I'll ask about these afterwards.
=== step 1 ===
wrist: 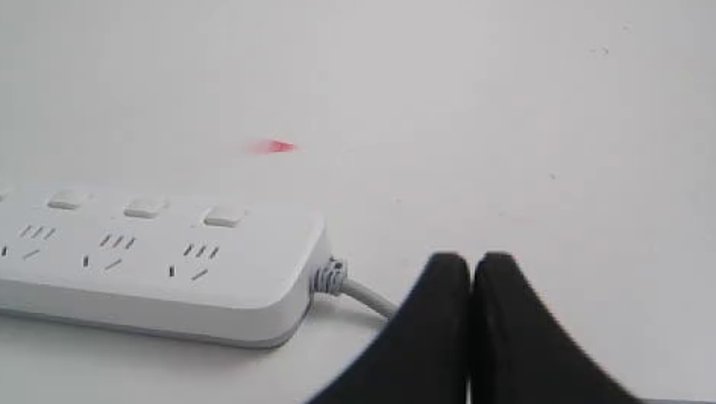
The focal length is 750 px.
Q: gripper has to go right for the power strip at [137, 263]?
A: No
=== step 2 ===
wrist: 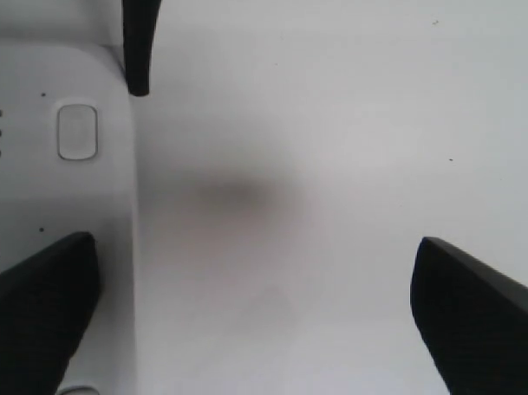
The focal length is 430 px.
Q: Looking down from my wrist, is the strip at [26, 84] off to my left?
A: Yes
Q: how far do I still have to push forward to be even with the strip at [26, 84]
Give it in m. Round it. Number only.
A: 0.03
